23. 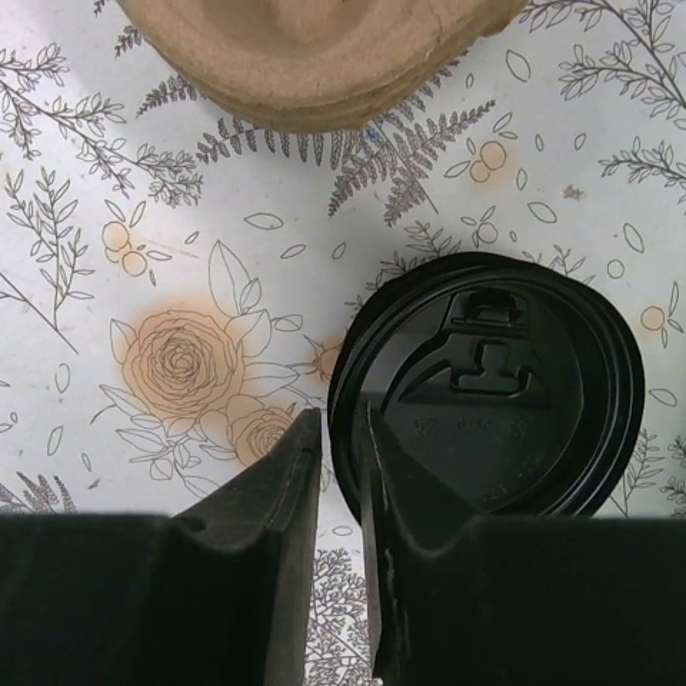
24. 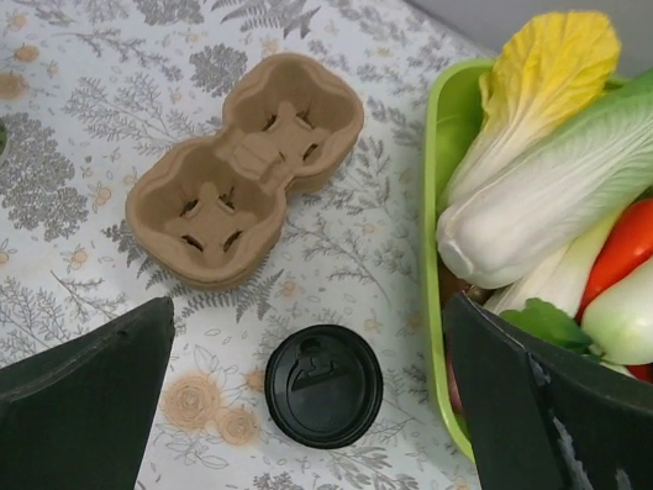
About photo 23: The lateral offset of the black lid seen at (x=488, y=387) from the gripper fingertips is 45 mm to the right.
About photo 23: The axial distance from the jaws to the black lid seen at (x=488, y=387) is 21 mm.
